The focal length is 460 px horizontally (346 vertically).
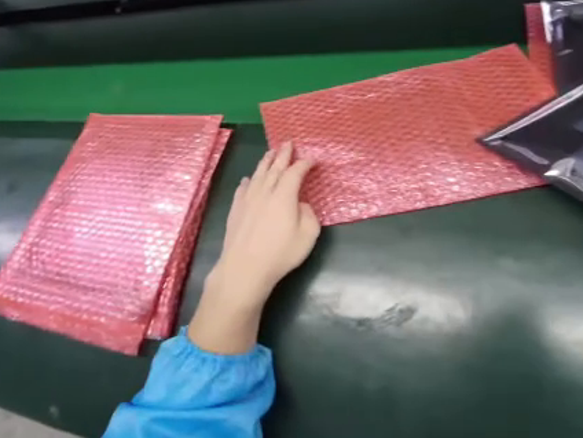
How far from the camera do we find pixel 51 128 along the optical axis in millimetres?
672

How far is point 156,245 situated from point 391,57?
171.2cm

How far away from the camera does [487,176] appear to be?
0.40 metres

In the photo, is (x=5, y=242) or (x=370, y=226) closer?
(x=370, y=226)

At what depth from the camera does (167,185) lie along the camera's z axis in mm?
466

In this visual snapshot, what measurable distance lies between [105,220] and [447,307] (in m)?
0.33

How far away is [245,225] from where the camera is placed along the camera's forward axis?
40.6 cm

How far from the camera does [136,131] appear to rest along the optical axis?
1.627ft

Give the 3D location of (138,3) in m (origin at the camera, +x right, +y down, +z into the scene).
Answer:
(-0.378, -0.689, 0.972)

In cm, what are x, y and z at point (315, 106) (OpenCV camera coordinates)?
(2.7, -16.0, 47.5)

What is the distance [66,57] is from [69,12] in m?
0.44

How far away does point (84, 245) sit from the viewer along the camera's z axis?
472 mm

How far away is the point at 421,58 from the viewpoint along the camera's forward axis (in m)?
1.79

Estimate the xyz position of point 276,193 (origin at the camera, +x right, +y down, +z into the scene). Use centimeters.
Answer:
(-1.3, -3.1, 41.1)

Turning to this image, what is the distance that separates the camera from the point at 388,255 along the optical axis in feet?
1.35

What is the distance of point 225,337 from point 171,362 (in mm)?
44

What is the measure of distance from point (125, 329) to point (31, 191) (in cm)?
30.1

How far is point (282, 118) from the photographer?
481 mm

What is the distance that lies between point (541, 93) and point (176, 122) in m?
0.37
